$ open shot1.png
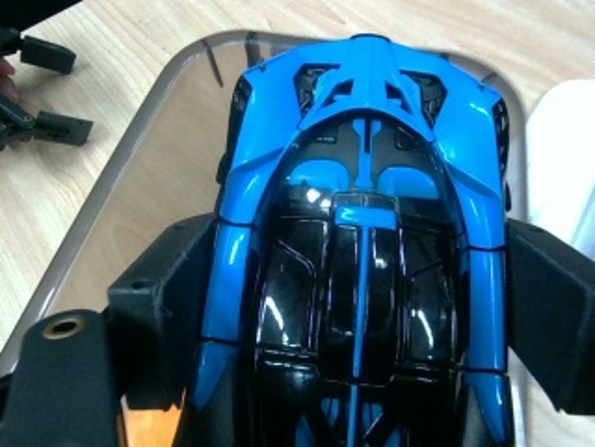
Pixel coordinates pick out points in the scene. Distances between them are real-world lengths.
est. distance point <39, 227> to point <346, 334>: 0.311 meters
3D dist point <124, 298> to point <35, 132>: 0.310 meters
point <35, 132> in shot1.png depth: 0.311 meters
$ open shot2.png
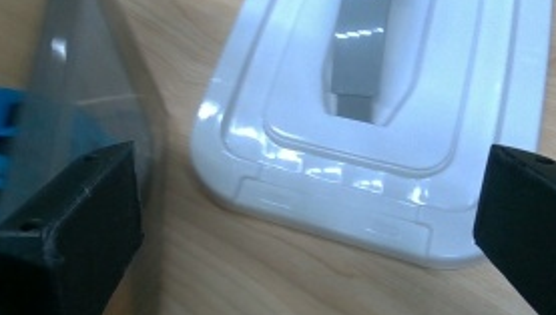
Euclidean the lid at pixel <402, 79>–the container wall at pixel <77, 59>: 0.167 meters
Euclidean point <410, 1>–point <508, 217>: 0.197 meters
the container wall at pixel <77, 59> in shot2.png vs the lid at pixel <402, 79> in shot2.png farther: the lid
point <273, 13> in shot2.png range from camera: 0.269 meters
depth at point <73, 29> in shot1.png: 0.426 meters
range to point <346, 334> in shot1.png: 0.080 meters
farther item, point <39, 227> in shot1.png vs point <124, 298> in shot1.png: point <39, 227> in shot1.png
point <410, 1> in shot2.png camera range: 0.254 meters
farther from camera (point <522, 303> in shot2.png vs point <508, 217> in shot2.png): point <522, 303> in shot2.png
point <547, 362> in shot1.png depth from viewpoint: 0.073 meters
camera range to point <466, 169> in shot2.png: 0.210 meters
